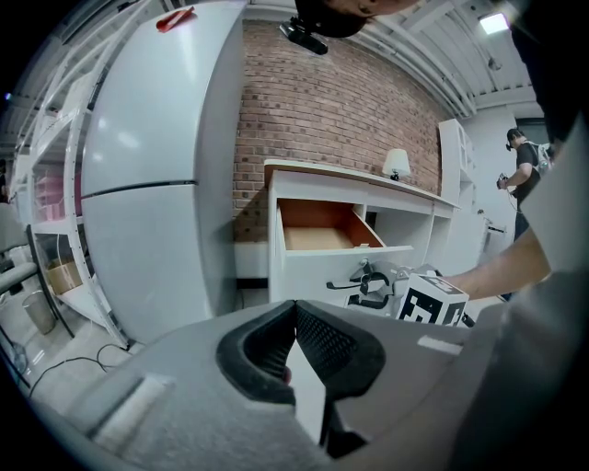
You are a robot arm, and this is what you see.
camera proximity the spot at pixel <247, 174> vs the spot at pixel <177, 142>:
The spot at pixel <177, 142>.
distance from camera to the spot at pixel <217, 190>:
506 millimeters.
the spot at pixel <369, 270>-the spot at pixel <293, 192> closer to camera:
The spot at pixel <369, 270>.
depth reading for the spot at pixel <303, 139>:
861 millimeters.
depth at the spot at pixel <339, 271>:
265 millimeters.
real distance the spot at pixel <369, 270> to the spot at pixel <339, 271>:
59 millimeters.
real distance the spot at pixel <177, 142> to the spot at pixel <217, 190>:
271 millimeters.
